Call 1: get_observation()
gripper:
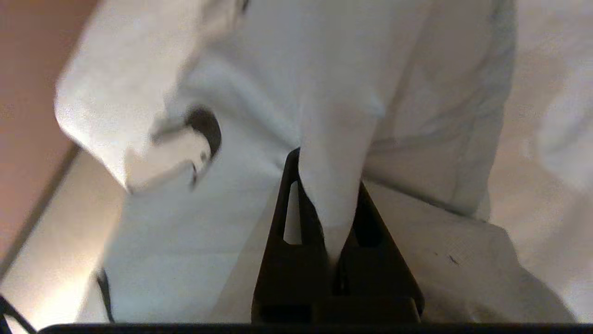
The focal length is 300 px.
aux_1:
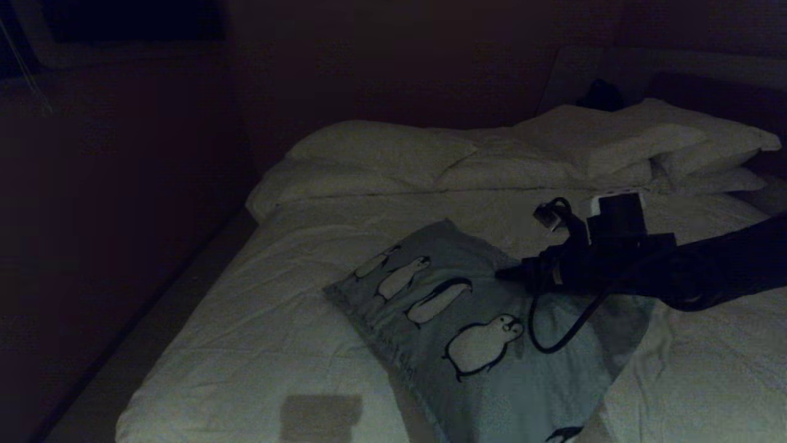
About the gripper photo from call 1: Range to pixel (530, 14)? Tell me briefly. Roughly 12.6 inches from the viewpoint.
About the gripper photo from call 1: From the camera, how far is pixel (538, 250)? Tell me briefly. I'd estimate 10.4 inches.
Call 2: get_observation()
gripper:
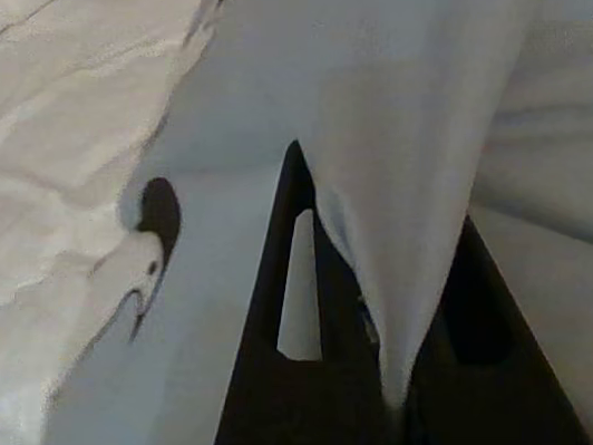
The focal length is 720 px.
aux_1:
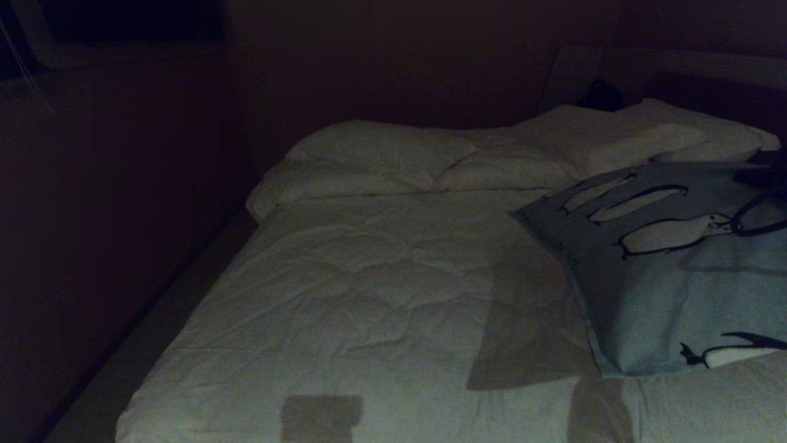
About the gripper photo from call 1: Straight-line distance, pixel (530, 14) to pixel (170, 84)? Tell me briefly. My estimate is 19.2 inches.
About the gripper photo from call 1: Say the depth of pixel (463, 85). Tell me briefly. The camera is 8.1 inches from pixel (463, 85).
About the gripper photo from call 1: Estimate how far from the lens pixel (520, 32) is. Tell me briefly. Approximately 12.6 inches.
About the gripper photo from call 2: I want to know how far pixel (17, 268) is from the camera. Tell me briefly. 30.9 inches from the camera.
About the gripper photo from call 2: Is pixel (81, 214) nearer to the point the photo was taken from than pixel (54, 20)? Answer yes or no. yes
